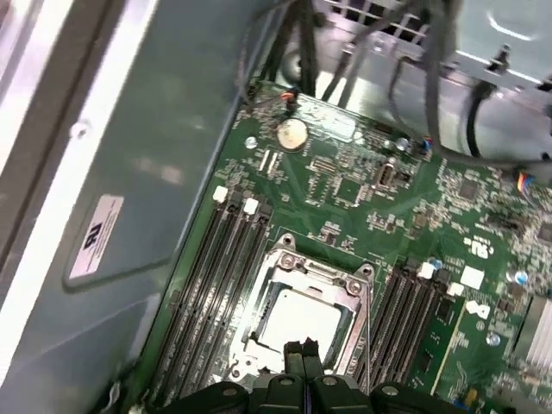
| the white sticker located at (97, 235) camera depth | 5 inches |
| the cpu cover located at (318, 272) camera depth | 9 inches |
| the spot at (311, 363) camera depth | 5 inches |
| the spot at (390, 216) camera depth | 9 inches |
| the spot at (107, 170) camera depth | 4 inches |
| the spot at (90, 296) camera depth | 5 inches |
